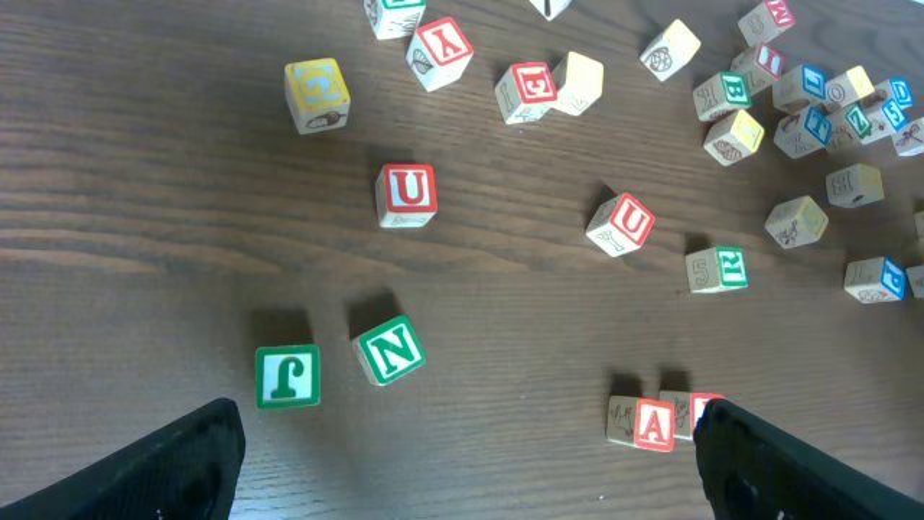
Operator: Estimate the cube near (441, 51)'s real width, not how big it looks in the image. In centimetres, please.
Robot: 4.1 centimetres
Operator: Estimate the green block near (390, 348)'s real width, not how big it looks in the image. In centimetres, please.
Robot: 3.3 centimetres
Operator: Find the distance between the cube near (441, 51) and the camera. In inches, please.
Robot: 12.0 inches
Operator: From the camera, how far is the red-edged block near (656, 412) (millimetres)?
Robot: 300 millimetres
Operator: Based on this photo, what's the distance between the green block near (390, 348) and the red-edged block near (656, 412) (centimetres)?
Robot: 17.7 centimetres
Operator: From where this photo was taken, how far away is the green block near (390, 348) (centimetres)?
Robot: 25.2 centimetres
